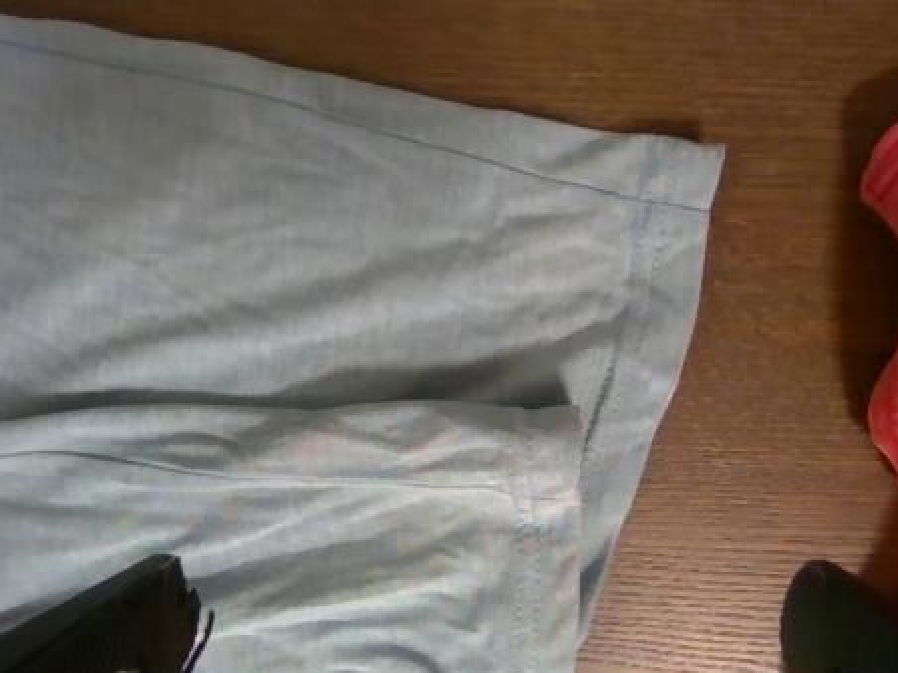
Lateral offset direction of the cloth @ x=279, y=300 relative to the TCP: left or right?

left

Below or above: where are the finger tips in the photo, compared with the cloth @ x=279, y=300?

below

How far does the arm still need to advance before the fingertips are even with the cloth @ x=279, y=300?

12.2 centimetres

